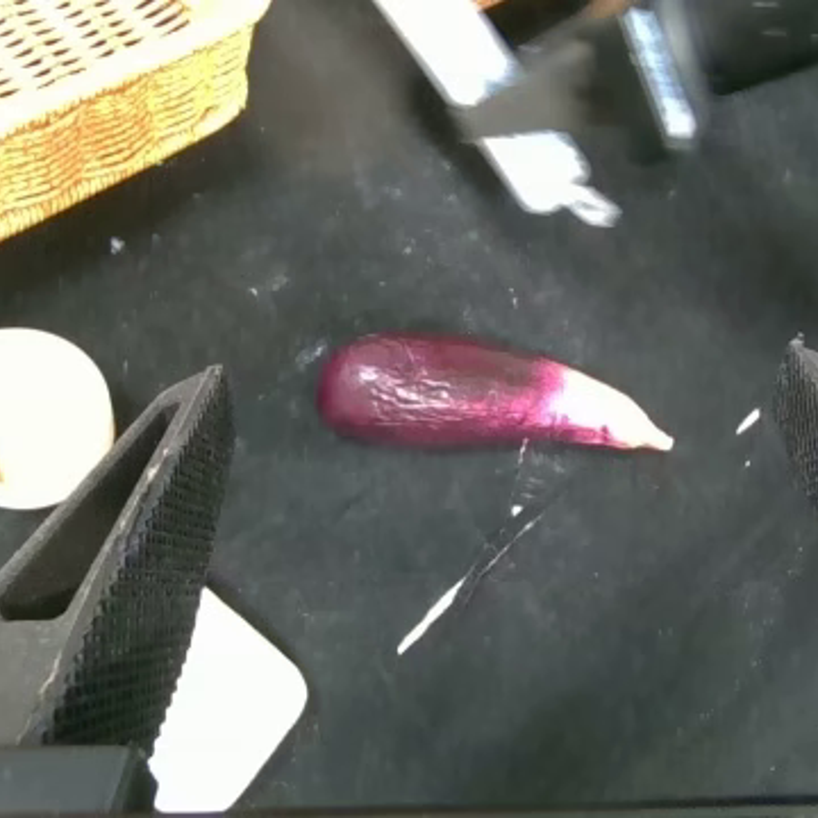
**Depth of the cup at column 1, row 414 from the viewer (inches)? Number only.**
9.9

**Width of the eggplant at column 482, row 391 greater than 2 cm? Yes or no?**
Yes.

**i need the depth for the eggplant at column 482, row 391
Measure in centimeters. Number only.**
30.0

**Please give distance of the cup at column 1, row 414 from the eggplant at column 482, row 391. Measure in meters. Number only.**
0.175

